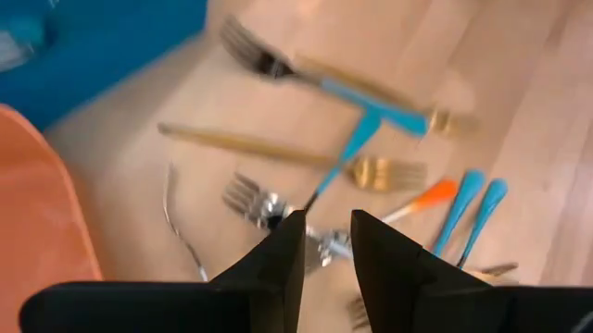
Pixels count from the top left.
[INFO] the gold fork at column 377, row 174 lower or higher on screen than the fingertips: higher
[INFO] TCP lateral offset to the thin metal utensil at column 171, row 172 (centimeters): 10.6 to the left
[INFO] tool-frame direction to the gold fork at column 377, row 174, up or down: down
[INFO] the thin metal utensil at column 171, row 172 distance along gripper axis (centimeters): 11.3
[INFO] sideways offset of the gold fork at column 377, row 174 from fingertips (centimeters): 5.8 to the right
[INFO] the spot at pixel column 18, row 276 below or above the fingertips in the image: below
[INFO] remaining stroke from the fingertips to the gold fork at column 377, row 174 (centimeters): 14.8
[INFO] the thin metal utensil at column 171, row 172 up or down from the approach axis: down
